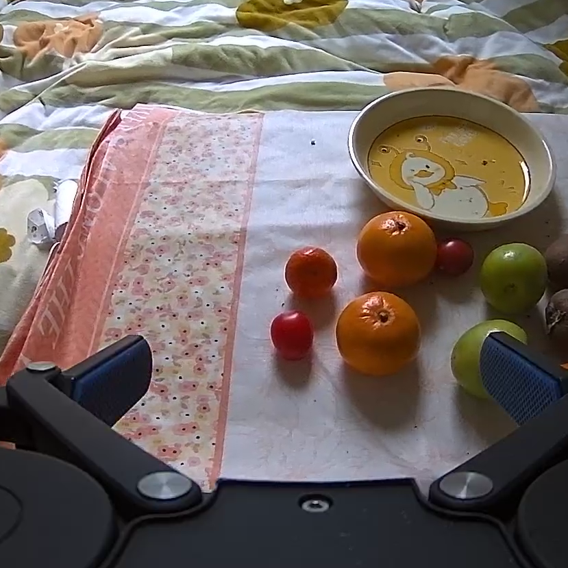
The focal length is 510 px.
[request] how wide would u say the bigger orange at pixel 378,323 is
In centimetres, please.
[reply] Just about 5.6 cm.
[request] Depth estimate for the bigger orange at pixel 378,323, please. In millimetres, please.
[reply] 327 mm from the camera.
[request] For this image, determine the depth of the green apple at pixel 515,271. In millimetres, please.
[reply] 351 mm from the camera.
